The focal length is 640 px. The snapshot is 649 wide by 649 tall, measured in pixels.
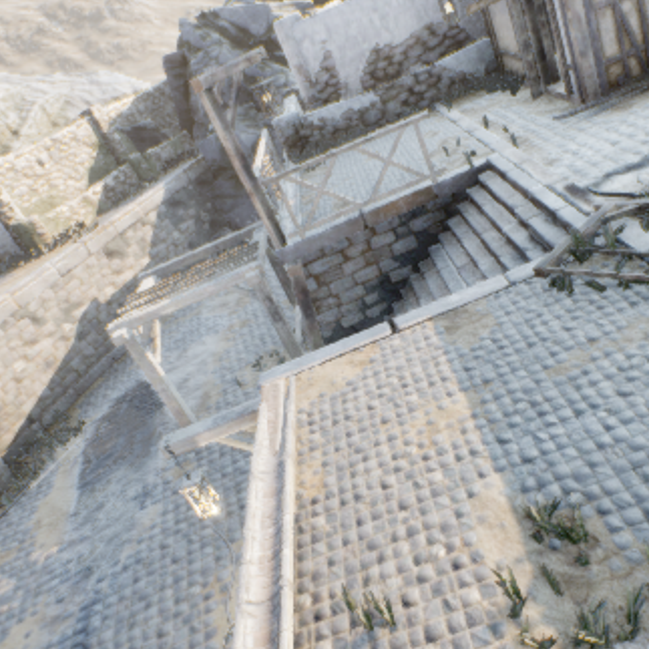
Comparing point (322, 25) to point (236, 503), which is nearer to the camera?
point (236, 503)

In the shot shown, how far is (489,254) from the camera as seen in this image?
31.7 ft

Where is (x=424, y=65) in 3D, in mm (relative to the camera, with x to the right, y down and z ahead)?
(2679, -6624, 17019)

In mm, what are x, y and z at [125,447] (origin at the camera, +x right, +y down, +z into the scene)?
(-4559, 2914, 15255)

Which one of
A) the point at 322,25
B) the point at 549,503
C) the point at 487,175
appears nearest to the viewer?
the point at 549,503

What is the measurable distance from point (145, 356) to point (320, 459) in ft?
26.1

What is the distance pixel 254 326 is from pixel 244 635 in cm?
1431

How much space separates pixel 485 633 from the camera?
11.7ft

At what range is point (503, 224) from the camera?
31.0 ft

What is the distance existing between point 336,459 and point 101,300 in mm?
16704

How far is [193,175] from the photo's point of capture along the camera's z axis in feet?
83.6

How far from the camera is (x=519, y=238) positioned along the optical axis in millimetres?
8787

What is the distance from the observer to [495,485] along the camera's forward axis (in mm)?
4544

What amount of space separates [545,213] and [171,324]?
15.2 m

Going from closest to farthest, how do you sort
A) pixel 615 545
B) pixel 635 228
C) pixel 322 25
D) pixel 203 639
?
pixel 615 545
pixel 635 228
pixel 203 639
pixel 322 25

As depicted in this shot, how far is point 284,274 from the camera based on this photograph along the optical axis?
1522 cm

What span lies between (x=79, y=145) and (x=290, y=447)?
22821 millimetres

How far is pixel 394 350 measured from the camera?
6.90 m

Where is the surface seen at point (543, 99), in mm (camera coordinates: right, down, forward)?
(4498, -4521, 13098)

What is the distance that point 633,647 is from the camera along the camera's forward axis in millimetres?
3072

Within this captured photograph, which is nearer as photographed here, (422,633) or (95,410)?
(422,633)

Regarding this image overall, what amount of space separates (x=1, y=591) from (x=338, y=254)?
351 inches
